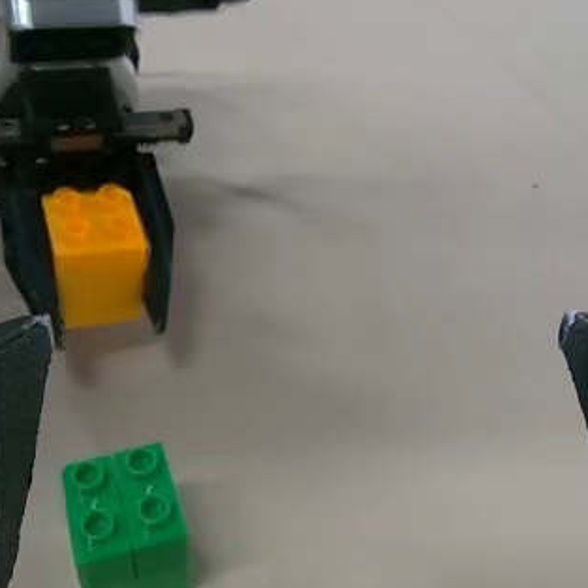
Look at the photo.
Operator: Reading the photo row by row from the bottom, which of the orange-yellow cube at (98, 235) or the green cube at (102, 549) would you reach first?
Robot: the green cube
Operator: If you faced the camera, which of your ears, right or left, would be farther from the orange-yellow cube at (98, 235)?
Robot: left
